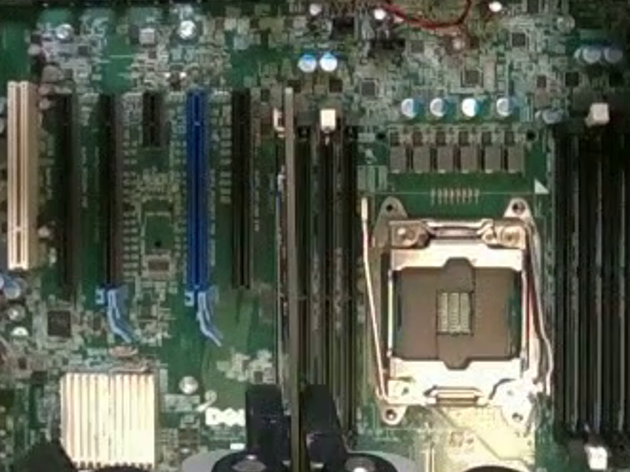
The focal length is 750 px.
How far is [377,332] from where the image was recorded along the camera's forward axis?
34.5 cm

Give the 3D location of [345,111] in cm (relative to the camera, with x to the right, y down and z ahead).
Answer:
(1.3, -5.4, 32.2)

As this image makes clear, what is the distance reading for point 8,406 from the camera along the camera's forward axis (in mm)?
347

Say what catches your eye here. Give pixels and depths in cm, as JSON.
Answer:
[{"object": "CPU socket", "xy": [444, 309], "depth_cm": 34.7}, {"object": "ram", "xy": [290, 244], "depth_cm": 34.2}]

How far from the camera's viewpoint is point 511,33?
13.52 inches

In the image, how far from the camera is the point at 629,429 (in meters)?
0.349

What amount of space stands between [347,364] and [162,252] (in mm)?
98

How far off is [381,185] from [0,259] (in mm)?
180

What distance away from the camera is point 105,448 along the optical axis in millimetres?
342

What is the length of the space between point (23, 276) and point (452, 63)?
22.1 centimetres

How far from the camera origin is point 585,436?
0.348 metres

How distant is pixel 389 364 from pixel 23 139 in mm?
194

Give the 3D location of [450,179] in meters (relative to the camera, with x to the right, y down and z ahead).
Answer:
(0.060, -0.026, 0.346)

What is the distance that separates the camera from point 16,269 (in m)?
0.331

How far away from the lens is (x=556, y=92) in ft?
1.133
